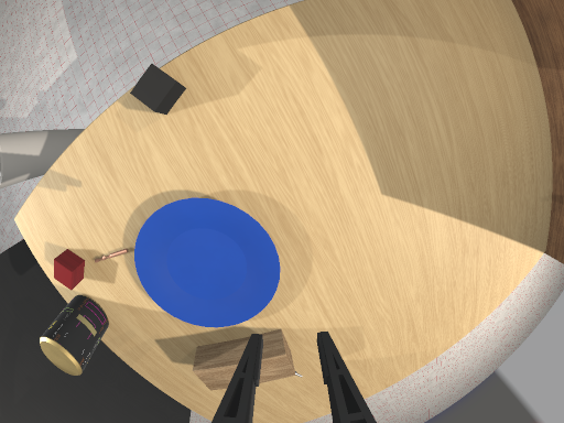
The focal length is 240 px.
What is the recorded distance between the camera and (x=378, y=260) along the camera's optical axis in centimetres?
30.1

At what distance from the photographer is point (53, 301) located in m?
0.377

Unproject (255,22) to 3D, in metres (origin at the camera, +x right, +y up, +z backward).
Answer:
(-0.029, 0.201, -0.198)

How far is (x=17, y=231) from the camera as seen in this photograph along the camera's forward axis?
768mm

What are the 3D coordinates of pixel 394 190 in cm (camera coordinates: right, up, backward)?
(14.0, 2.7, -27.4)

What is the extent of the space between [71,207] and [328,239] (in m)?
0.338

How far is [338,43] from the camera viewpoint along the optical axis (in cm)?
21.4

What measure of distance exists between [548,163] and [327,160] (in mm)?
603

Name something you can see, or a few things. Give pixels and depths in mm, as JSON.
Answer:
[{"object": "block", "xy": [158, 90], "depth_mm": 179}, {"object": "plate", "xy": [206, 262], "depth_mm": 267}, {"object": "can", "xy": [75, 335], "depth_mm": 199}]

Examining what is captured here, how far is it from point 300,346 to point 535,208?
619 mm

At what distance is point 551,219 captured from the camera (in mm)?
365

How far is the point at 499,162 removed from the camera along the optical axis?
0.286 metres

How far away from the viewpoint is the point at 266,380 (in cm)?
28.5

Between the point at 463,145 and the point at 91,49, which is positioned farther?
the point at 91,49

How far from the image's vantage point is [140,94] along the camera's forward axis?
177mm

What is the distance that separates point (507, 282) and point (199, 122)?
724 millimetres

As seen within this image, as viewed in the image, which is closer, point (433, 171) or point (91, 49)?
point (433, 171)

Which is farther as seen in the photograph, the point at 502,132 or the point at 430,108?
the point at 502,132
